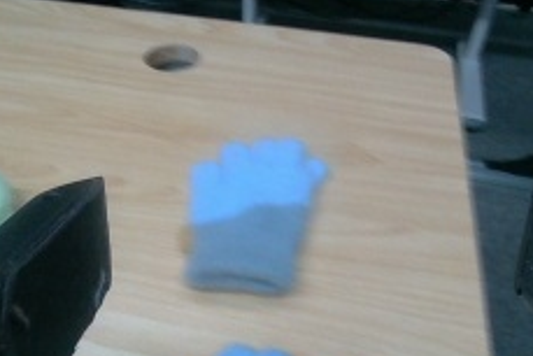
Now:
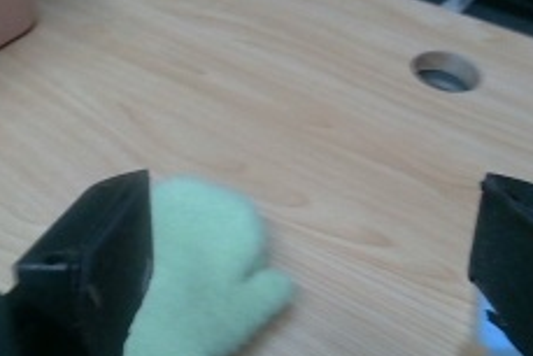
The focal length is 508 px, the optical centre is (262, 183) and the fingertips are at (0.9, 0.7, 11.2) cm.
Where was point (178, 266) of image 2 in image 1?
out of view
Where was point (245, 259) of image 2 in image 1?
out of view
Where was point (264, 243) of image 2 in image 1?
[9, 197]
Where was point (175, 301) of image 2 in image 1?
out of view
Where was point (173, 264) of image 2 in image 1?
out of view
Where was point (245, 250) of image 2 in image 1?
out of view
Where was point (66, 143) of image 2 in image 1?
out of view
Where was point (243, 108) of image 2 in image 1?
out of view
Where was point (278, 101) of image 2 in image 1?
[28, 105]
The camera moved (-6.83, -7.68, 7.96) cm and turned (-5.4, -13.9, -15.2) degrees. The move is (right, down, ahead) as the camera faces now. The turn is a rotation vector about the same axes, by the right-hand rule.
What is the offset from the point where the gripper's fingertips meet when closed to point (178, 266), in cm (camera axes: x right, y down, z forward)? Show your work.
Match in image 1: out of view, so can't triangulate
Depth by eye ≈ 22.9 cm
Right of the camera = (x − centre x) × depth ÷ focal length = (178 − 262) × 22.9 ÷ 508 = -3.8 cm
Down from the camera = (y − centre y) × depth ÷ focal length = (266 − 183) × 22.9 ÷ 508 = 3.7 cm
Offset = (right, down, depth) − fingertips = (-3.8, 3.7, 22.9) − (0.9, 0.7, 11.2) = (-4.7, 3.0, 11.7) cm
Between the fingers? no
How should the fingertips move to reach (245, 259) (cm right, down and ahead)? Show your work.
Match in image 1: out of view, so can't triangulate
Depth by eye ≈ 23.0 cm
Right of the camera = (x − centre x) × depth ÷ focal length = (245 − 262) × 23.0 ÷ 508 = -0.8 cm
Down from the camera = (y − centre y) × depth ÷ focal length = (259 − 183) × 23.0 ÷ 508 = 3.4 cm
Offset = (right, down, depth) − fingertips = (-0.8, 3.4, 23.0) − (0.9, 0.7, 11.2) = (-1.7, 2.7, 11.8) cm
Between the fingers? no
